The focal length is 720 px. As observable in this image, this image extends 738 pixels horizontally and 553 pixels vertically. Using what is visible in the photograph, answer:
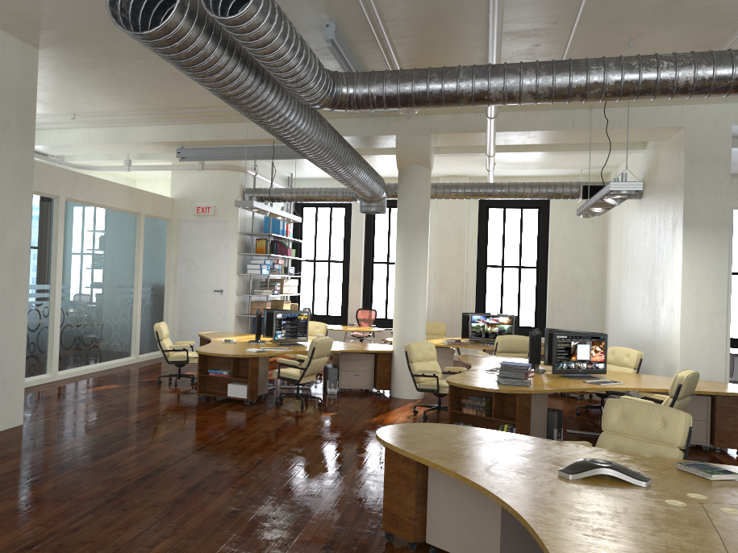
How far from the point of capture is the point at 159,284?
15.0 m

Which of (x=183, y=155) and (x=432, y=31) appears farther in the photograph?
(x=183, y=155)

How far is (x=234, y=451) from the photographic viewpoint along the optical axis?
24.3 feet

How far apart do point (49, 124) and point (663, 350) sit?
10.6 metres

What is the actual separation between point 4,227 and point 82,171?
10002 millimetres

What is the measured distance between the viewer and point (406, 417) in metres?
10.1

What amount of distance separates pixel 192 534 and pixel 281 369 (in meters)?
5.29

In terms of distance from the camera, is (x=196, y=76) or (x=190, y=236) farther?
(x=190, y=236)

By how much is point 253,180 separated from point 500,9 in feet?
33.8

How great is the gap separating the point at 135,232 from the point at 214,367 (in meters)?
4.65

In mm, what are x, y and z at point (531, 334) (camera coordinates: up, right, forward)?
(-726, 1997, 9635)

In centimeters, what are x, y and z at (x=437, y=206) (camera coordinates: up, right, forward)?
(172, 163, 1824)

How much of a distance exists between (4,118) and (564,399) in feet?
32.0

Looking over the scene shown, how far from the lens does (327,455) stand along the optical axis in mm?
7579

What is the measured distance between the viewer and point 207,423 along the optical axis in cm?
868

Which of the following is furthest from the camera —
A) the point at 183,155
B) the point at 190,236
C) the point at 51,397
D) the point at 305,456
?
the point at 190,236

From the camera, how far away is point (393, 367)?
11.8 meters

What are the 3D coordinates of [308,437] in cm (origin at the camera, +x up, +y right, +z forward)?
(-187, -71, 837)

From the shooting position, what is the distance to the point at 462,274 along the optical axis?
1790 cm

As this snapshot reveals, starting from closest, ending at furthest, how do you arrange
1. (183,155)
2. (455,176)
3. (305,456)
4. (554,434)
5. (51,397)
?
(305,456) → (554,434) → (51,397) → (183,155) → (455,176)

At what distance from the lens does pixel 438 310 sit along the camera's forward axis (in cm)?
1799

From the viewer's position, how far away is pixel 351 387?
11.9m

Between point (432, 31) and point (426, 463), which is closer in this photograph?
point (426, 463)
